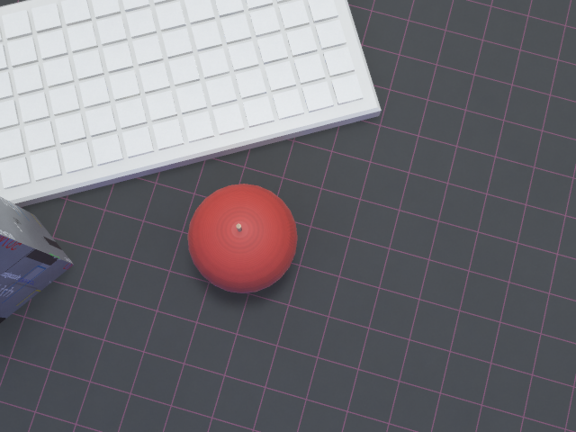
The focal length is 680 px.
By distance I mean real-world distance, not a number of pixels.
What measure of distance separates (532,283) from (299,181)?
15.6 cm

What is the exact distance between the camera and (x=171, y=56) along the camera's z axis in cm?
42.4

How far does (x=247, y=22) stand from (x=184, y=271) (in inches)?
6.39

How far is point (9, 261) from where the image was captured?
339mm

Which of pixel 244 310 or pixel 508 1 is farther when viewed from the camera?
pixel 508 1

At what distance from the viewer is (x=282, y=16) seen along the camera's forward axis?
43.0cm

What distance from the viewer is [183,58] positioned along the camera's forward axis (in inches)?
16.68

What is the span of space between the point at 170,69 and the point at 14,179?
0.12 meters

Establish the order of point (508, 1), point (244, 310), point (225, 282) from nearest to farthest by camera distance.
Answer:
point (225, 282) → point (244, 310) → point (508, 1)

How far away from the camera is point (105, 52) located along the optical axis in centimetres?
42.4

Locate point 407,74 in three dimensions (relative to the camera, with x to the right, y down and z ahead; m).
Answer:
(0.078, -0.092, 0.441)

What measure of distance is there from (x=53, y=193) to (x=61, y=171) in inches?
0.57

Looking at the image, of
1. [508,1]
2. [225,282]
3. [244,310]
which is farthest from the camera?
[508,1]

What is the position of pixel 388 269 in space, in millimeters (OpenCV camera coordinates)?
(62, 33, 416)

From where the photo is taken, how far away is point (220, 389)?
0.40 metres

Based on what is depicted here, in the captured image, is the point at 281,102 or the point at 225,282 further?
the point at 281,102

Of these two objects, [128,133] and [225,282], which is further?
[128,133]

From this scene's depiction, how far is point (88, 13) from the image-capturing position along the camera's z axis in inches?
16.89

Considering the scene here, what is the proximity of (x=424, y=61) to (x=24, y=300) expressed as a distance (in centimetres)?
29.1

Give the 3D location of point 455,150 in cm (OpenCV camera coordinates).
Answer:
(10.7, -4.2, 43.1)

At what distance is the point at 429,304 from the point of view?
41.2cm

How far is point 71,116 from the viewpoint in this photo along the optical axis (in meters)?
0.42

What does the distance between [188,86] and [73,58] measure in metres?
0.07
